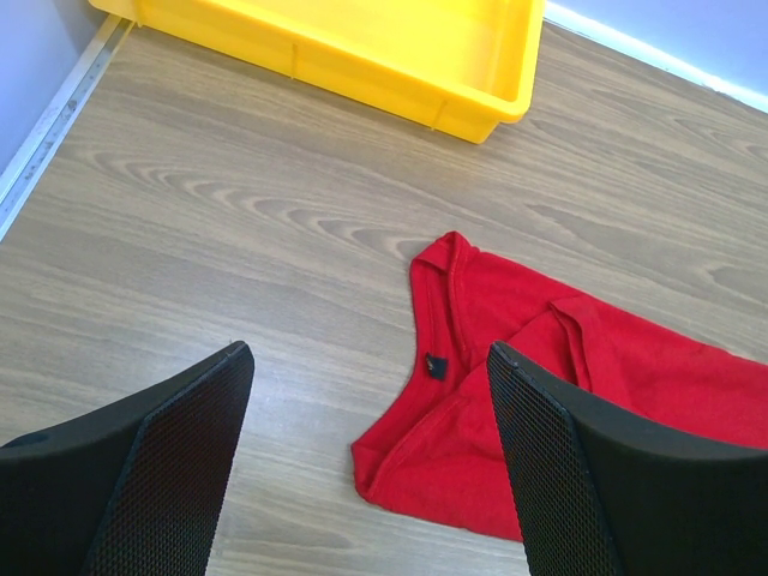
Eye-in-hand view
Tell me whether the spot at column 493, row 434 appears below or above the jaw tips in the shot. below
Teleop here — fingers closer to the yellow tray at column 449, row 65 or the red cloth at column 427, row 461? the red cloth
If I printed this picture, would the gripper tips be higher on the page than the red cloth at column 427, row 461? yes
